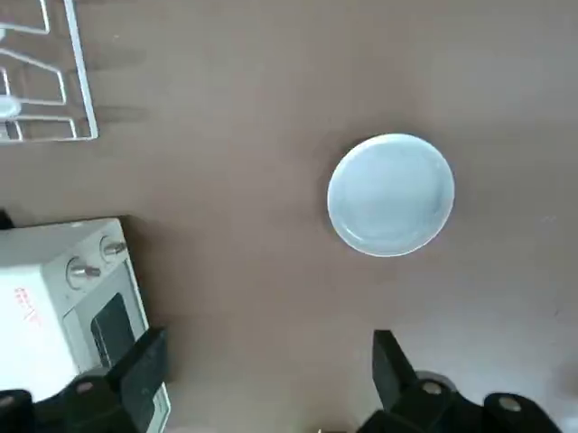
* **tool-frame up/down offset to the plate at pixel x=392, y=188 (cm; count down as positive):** -5.2
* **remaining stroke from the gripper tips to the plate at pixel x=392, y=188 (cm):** 38.0
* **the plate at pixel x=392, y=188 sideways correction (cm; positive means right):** 15.4
